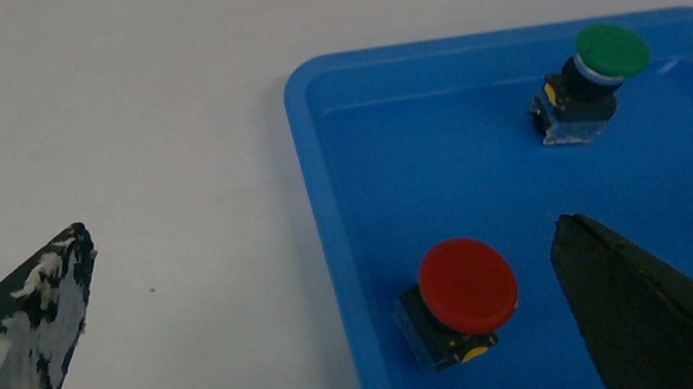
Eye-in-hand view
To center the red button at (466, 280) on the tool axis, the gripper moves 6 cm right and 10 cm down.
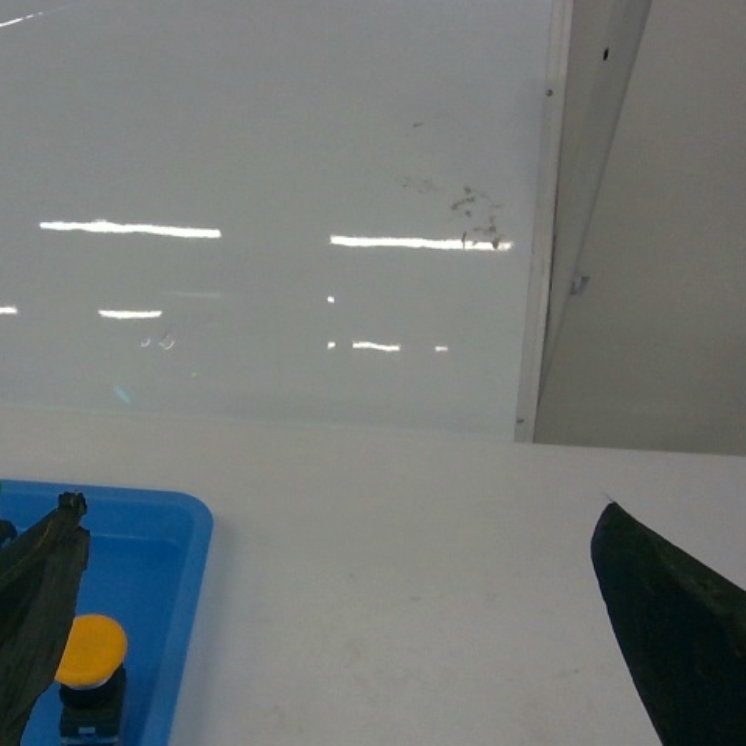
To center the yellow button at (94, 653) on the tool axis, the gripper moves 10 cm left and 19 cm down.
